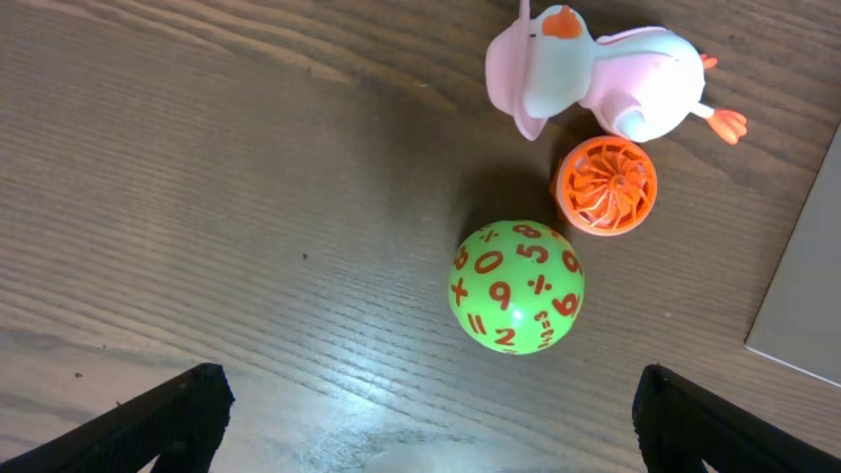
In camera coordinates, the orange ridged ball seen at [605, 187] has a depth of 8.6 inches.
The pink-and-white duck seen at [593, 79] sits 8.0 inches from the camera.
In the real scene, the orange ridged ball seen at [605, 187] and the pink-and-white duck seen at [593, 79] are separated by 2.1 inches, point to point.
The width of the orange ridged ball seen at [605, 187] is 2.1 inches.
